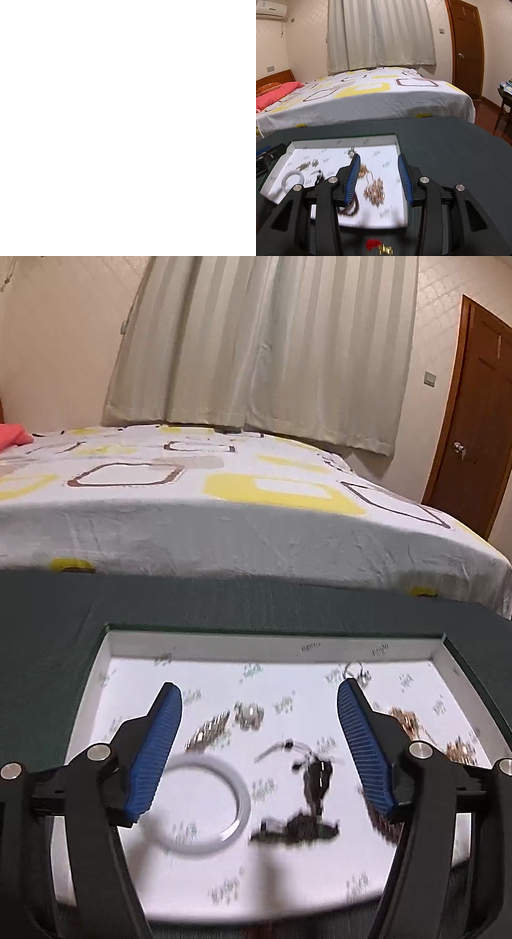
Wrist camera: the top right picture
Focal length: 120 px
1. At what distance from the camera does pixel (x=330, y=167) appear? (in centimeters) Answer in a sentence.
Pixel (x=330, y=167) lies at roughly 25.0 cm from the camera.
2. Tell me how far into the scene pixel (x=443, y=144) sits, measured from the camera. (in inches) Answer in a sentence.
The z-distance from the camera to pixel (x=443, y=144) is 11.6 in.
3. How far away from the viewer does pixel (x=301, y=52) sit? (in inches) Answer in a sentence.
In this image, the depth of pixel (x=301, y=52) is roughly 56.9 in.
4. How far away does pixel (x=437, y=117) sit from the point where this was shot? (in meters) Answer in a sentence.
From where the picture was taken, pixel (x=437, y=117) is about 0.445 m away.
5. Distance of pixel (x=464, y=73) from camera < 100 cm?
no
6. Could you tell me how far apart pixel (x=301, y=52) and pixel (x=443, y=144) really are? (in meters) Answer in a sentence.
Going straight from pixel (x=301, y=52) to pixel (x=443, y=144) covers 2.379 m.
